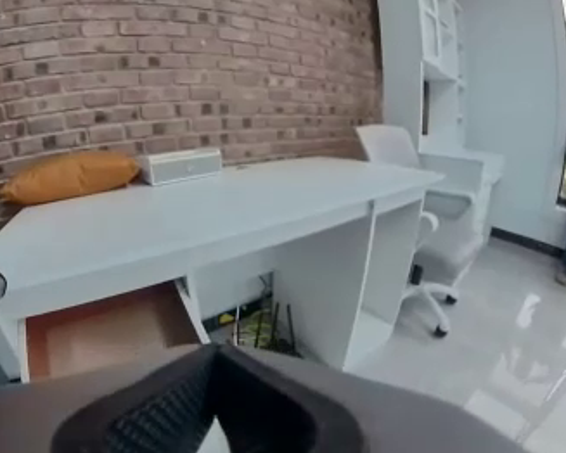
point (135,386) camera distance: 0.065 m
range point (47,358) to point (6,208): 0.544 m
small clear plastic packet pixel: not in the image
